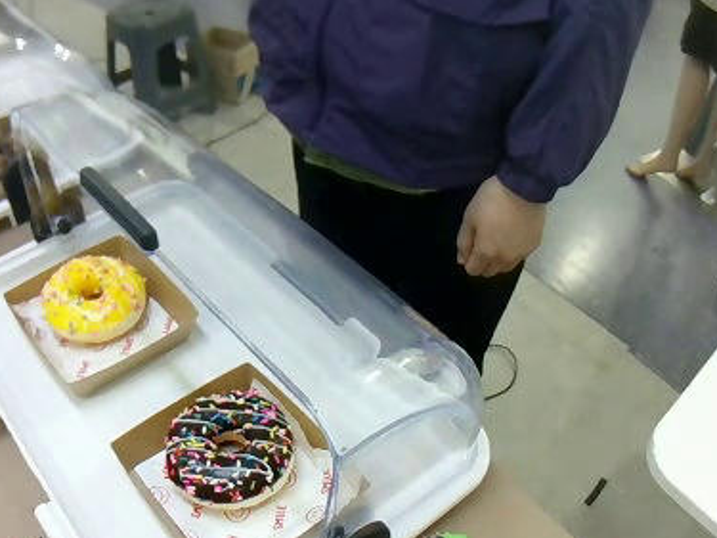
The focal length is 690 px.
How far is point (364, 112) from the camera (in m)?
0.645
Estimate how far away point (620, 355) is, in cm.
174.6
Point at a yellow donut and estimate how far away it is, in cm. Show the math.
Pixel: (94, 297)
Edge pixels: (43, 299), (146, 299)
Apparent size = 146 - 43 = 103 px
True size ≈ 9.3 cm
Depth = focal length · true size / apparent size = 690 · 9.3 / 103 = 62.3 cm
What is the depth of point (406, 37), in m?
0.560
